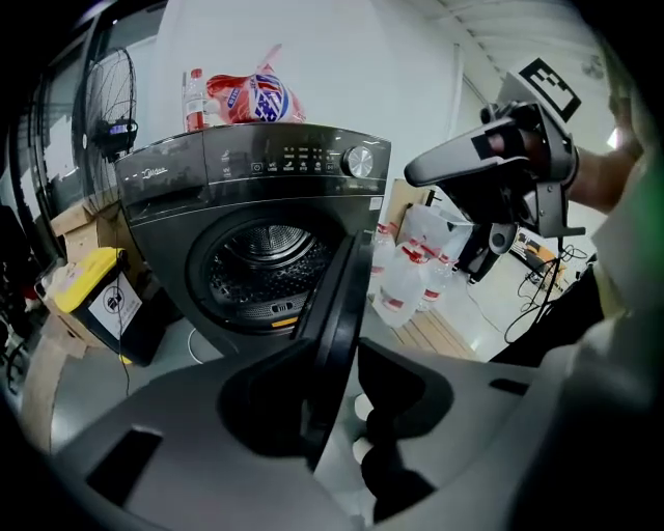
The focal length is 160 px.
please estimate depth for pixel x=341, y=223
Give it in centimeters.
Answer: 37.3 cm.
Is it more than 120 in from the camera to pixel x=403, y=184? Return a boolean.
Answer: False
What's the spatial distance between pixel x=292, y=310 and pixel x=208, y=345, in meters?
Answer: 0.594 m.
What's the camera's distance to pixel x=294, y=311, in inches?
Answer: 21.6 in.
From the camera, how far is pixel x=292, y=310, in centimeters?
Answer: 54.7 cm.
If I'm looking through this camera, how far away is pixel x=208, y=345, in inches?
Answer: 25.8 in.
